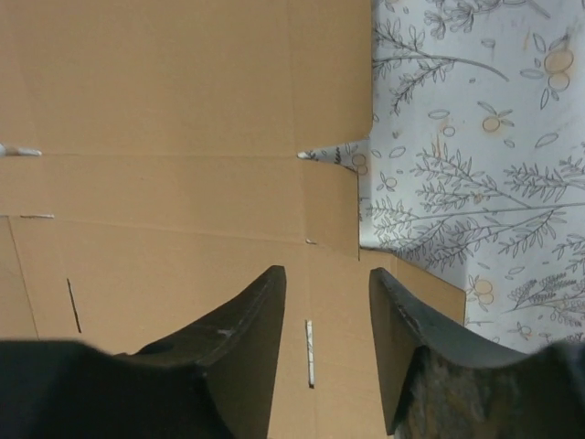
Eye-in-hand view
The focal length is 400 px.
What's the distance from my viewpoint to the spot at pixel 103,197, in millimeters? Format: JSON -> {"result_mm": 351}
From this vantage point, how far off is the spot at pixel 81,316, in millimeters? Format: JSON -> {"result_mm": 412}
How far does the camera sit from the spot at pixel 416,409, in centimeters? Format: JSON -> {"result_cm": 6.7}
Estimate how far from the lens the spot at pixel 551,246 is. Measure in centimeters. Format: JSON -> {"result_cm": 21.0}
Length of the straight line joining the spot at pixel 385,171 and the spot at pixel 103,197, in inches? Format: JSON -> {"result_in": 9.6}
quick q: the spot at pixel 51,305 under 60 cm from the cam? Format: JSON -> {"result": true}
